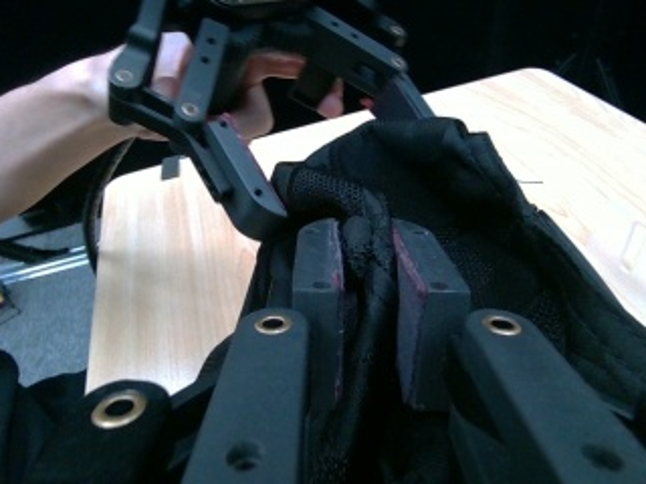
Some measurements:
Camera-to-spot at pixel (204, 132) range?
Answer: About 16.9 cm.
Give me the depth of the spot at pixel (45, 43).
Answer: About 92.4 cm.
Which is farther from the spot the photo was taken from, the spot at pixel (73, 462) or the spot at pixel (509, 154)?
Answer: The spot at pixel (509, 154).
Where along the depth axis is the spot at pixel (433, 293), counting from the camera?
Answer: About 7.4 cm.
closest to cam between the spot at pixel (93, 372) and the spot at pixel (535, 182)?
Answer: The spot at pixel (93, 372).
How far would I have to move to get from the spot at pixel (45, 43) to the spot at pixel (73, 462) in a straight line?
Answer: About 113.7 cm.
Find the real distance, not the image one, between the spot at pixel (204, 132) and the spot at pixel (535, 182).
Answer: About 36.7 cm.
